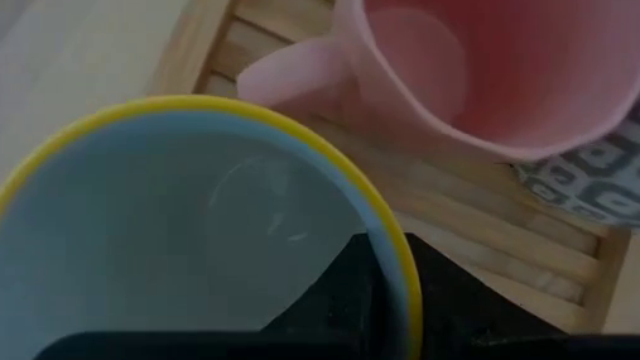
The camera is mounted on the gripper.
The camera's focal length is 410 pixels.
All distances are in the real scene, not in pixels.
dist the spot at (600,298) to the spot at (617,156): 4.5 inches
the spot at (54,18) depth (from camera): 7.2 inches
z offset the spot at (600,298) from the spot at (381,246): 4.8 inches
